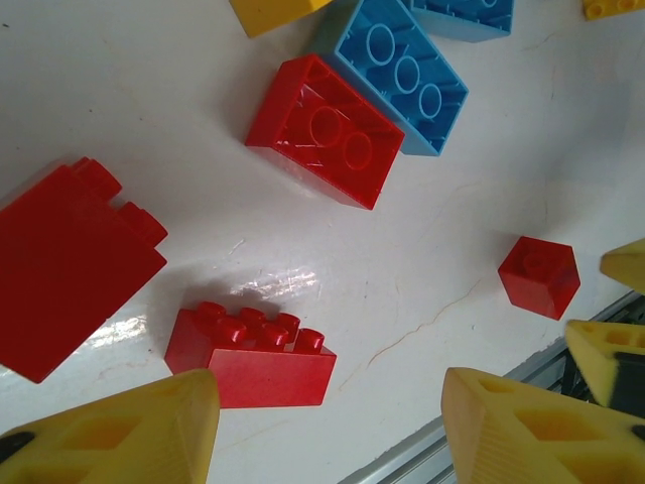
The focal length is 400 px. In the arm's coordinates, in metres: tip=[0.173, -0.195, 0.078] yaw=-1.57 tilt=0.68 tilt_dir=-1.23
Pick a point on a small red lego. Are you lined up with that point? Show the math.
Small red lego: at (267, 363)
Spot straight below the gripper: (254, 332)
Offset right in the image: about 0.001 m
Offset up in the image: about -0.009 m
Image right, in the arm's axes = (cos(yaw), sin(yaw)) = (cos(-1.57), sin(-1.57)) = (0.001, -1.000)
Image up, in the arm's axes = (-sin(yaw), cos(yaw)) = (1.000, 0.001)
Move = offset right * image right + offset up * image up = 0.001 * (0.001, -1.000) + (-0.009) * (1.000, 0.001) = (-0.009, -0.001) m
Target = tip + move = (0.173, -0.195) + (-0.009, -0.001) = (0.164, -0.196) m
Distance to move = sqrt((-0.009)^2 + (-0.001)^2) = 0.009 m
Lined up (within 0.02 m)? 0.009 < 0.02, so yes
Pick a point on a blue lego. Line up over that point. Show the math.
Blue lego: at (373, 40)
Spot straight below the gripper: (254, 332)
Offset right in the image: about 0.054 m
Offset up in the image: about 0.091 m
Image right, in the arm's axes = (cos(yaw), sin(yaw)) = (cos(-1.57), sin(-1.57)) = (0.001, -1.000)
Image up, in the arm's axes = (-sin(yaw), cos(yaw)) = (1.000, 0.001)
Move = offset right * image right + offset up * image up = 0.054 * (0.001, -1.000) + 0.091 * (1.000, 0.001) = (0.091, -0.054) m
Target = tip + move = (0.173, -0.195) + (0.091, -0.054) = (0.264, -0.249) m
Distance to move = sqrt(0.091^2 + (-0.054)^2) = 0.106 m
Lined up before the move (within 0.02 m)? 0.106 >= 0.02, so no
